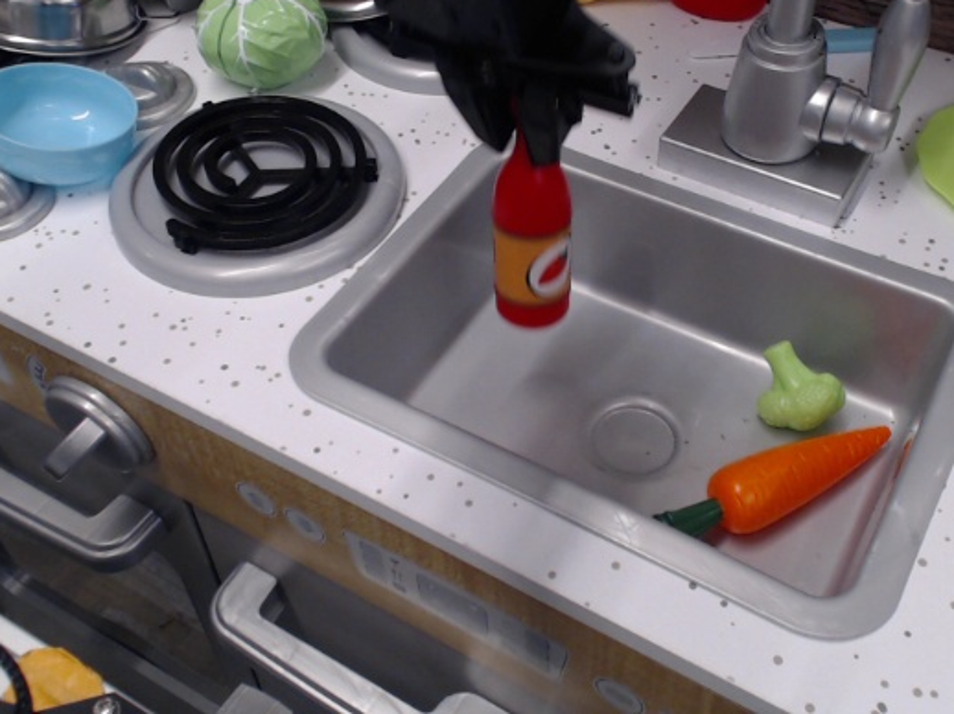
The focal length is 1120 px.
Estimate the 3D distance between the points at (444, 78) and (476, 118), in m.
0.024
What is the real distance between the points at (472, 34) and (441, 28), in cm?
1.8
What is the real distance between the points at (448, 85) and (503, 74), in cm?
2.2
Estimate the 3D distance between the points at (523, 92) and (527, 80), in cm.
0.6
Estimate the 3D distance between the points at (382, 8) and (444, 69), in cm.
3.1
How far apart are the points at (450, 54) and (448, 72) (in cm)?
0.7
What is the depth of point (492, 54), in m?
0.390
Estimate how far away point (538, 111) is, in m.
0.406
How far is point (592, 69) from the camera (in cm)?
38.1
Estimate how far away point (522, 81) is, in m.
0.412
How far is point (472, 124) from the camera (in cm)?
43.8
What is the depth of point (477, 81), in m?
0.414
